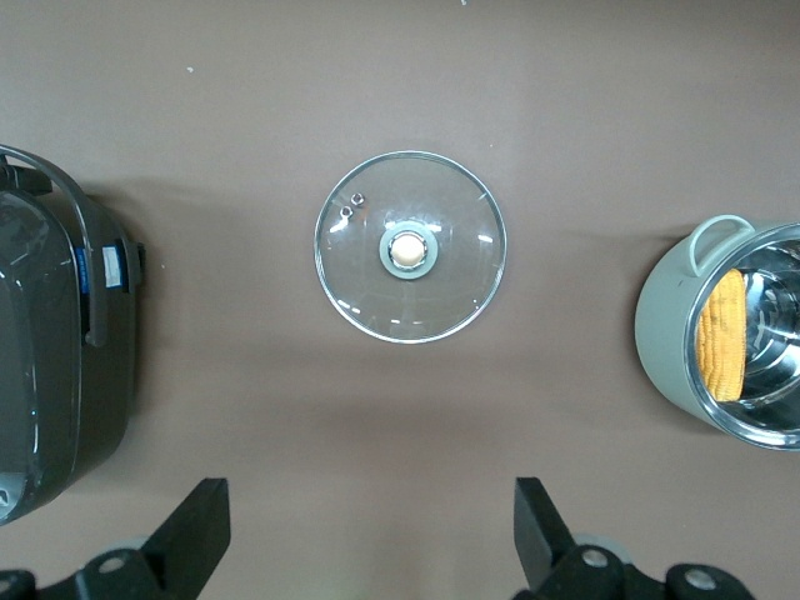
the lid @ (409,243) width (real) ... 23.9 centimeters
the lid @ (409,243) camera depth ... 57.3 centimeters
